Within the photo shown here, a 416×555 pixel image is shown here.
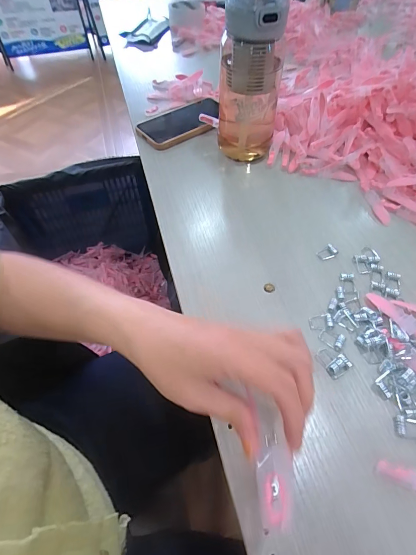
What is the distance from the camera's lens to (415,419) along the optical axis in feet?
0.877

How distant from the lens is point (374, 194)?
0.412 m

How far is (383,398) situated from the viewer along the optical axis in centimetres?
27.8

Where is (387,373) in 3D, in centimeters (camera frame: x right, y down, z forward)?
(15.7, 8.3, 28.3)

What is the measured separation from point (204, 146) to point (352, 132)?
220mm

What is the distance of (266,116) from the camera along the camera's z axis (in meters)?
0.426

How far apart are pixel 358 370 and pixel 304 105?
391mm

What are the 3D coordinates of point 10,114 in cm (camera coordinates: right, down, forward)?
(-115.2, -95.8, 184.5)

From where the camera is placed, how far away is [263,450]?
8.11 inches

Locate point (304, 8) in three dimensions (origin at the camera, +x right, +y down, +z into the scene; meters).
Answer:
(0.232, -0.646, 0.721)

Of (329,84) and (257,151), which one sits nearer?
(257,151)

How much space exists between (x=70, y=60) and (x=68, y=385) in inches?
86.29

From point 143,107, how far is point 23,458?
0.536 m

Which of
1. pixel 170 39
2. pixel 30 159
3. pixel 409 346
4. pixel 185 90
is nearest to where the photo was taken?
pixel 409 346

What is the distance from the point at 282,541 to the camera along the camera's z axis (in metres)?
0.229

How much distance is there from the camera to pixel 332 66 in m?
0.596

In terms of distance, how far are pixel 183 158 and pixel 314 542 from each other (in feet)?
1.473

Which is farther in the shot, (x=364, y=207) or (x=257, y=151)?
(x=257, y=151)

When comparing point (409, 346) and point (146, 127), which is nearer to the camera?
point (409, 346)

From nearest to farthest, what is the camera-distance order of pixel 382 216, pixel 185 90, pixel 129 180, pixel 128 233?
pixel 382 216 < pixel 185 90 < pixel 129 180 < pixel 128 233

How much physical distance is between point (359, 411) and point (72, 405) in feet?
1.194

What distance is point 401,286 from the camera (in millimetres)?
336

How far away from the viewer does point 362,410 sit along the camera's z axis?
276 mm
